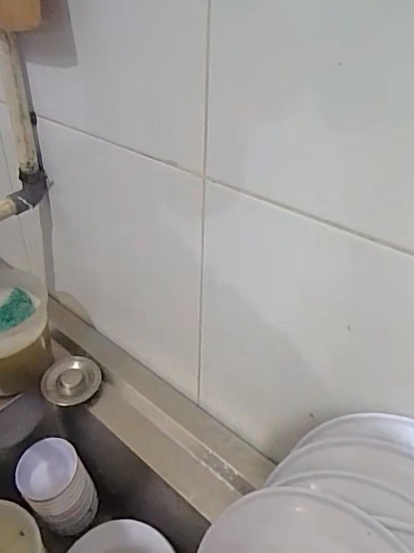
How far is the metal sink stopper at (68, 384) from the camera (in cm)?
71.5
